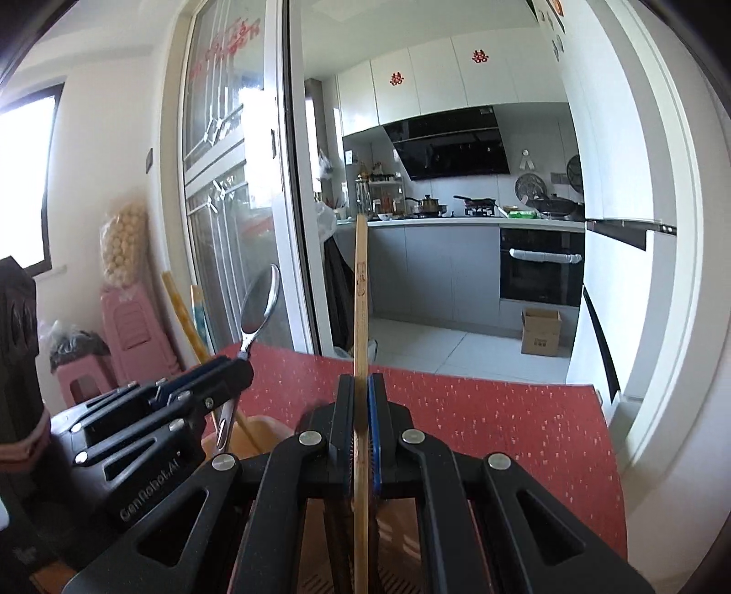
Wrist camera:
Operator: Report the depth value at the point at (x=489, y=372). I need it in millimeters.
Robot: I'd say 1348 mm.
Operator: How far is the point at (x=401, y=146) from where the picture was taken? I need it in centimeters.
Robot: The camera is 197 cm from the point at (x=401, y=146).
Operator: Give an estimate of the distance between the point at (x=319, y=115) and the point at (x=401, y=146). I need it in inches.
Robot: Approximately 33 in.
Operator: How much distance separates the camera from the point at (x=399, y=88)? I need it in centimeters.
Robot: Roughly 159 cm.
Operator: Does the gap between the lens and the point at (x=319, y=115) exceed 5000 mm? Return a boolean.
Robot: false
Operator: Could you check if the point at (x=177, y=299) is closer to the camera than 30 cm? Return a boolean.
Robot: true
